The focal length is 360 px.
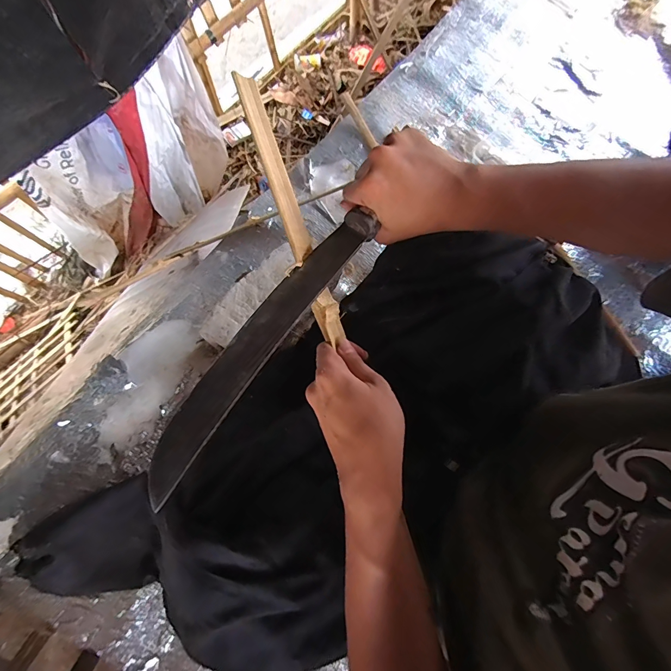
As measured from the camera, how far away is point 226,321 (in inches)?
22.75

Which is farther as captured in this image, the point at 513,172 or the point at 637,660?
the point at 513,172

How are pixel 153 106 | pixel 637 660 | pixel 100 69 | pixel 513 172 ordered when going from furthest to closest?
1. pixel 153 106
2. pixel 100 69
3. pixel 513 172
4. pixel 637 660

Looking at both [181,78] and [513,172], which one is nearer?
[513,172]

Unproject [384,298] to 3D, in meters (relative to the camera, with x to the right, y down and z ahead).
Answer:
(0.071, -0.053, 0.515)

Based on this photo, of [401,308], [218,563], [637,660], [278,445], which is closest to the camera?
[637,660]

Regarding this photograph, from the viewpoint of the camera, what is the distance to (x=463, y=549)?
0.34 meters

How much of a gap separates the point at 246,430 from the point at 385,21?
5.332ft

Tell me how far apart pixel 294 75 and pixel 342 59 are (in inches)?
7.45

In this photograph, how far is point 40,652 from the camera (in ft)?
1.72

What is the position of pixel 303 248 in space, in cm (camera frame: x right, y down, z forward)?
(-3.0, -8.3, 34.1)

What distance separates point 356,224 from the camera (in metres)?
0.34

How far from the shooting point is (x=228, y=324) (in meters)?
0.58

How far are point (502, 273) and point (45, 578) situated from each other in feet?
2.53

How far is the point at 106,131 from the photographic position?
2.782 feet

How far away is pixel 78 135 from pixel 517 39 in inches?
39.84

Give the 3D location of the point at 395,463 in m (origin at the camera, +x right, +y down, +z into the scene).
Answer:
(0.045, 0.096, 0.270)

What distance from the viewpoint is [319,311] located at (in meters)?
0.33

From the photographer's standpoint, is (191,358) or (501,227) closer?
(501,227)

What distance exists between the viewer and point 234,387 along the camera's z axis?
0.29 metres

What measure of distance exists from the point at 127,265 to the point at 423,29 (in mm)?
1385

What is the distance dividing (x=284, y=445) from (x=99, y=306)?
1106mm

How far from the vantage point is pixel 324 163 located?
0.76m
